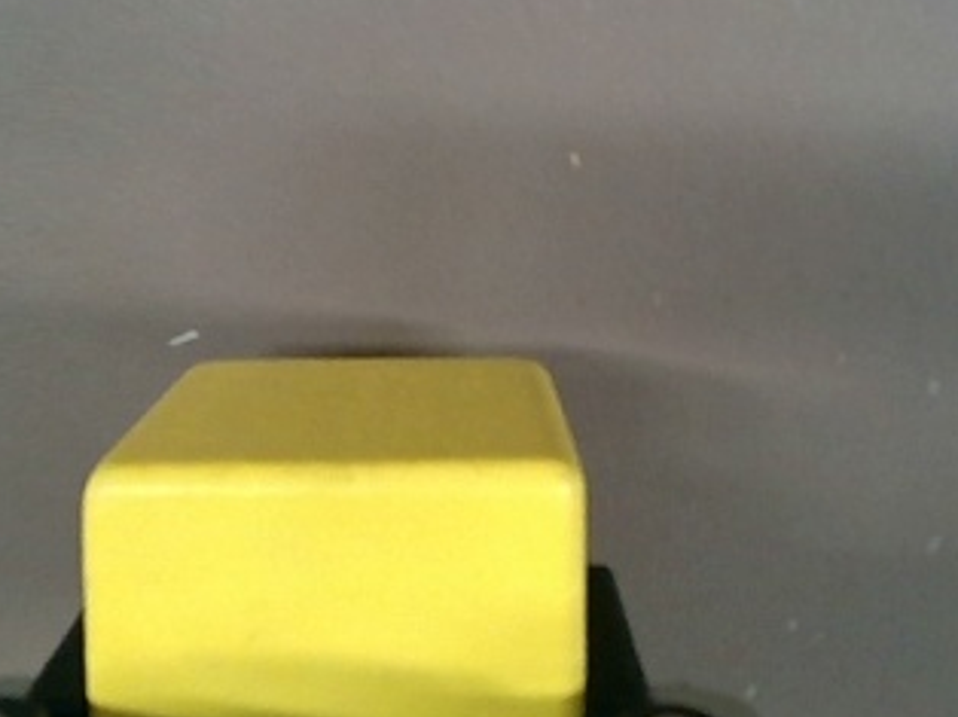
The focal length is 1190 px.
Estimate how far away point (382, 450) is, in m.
0.130
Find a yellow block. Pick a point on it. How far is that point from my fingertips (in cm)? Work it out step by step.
Where the fingertips would meet: pixel (369, 629), depth ≈ 16.4 cm
Yellow block: pixel (340, 544), depth ≈ 12.3 cm
Ahead = object depth - fingertip depth = 12.3 - 16.4 = -4.1 cm
Right of the fingertips ≈ 0.0 cm
Down from the fingertips ≈ -2.4 cm
Distance = sqrt(ahead^2 + right^2 + down^2) = sqrt((-4.1)^2 + 0.0^2 + (-2.4)^2) = 4.8 cm
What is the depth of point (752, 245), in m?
0.178
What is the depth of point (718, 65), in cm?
17.3
